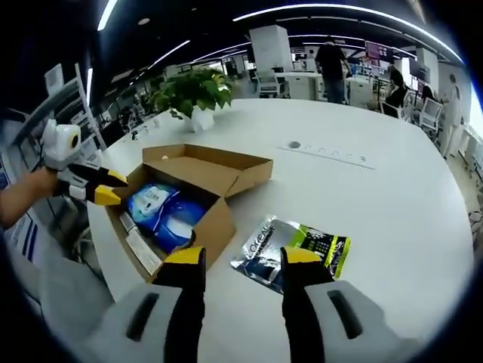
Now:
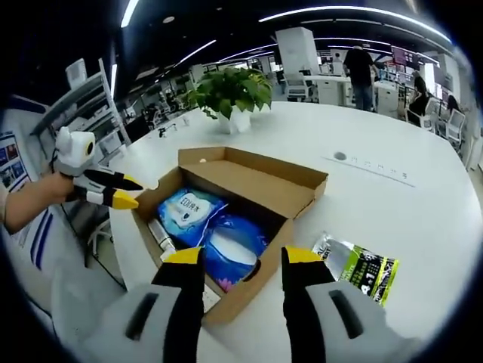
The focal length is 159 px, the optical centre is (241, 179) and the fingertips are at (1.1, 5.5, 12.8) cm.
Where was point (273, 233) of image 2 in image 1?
[207, 209]
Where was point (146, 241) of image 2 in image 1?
[117, 231]
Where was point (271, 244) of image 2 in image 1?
[203, 218]
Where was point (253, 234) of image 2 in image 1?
[197, 213]
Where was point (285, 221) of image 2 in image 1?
[218, 199]
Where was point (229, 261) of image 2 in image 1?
[176, 237]
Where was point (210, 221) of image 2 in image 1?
[165, 207]
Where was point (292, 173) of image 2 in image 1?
[234, 161]
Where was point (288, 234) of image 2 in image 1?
[223, 210]
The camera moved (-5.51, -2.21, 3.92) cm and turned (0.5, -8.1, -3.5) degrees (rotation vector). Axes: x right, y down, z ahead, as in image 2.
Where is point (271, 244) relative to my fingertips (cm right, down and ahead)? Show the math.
Match in image 1: (203, 218)
Lens distortion: too large to triangulate
Depth by eye ≈ 15.8 cm
Right of the camera ≈ 3.1 cm
Down from the camera ≈ 7.0 cm
Offset = (right, down, depth) - fingertips = (3.1, 7.0, 15.8) - (1.1, 5.5, 12.8) = (2.0, 1.5, 3.0) cm
If I closed now, would that point be between the fingertips? no
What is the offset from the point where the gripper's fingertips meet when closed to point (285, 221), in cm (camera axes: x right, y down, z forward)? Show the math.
Match in image 1: (218, 199)
Lens distortion: small
With the camera's turn undone = (218, 199) rotated by (-0.5, 8.1, 3.5) degrees = (239, 199)
Shift in x = 239 - 285 = -46 px
Pixels from centre = 239 - 241 = -2 px
Depth = (focal length · move right - pixels from centre · move ahead) / shift = (159 · (-5.51) - (-2) · 3.92) / (-46) = (-876.09 - (-7.84)) / (-46) = -868.25 / (-46) = 18.9 cm
Right of the camera ≈ 5.5 cm
Down from the camera ≈ 5.3 cm
Offset = (right, down, depth) - fingertips = (5.5, 5.3, 18.9) - (1.1, 5.5, 12.8) = (4.4, -0.2, 6.1) cm
If I closed now, would that point be between the fingertips? no
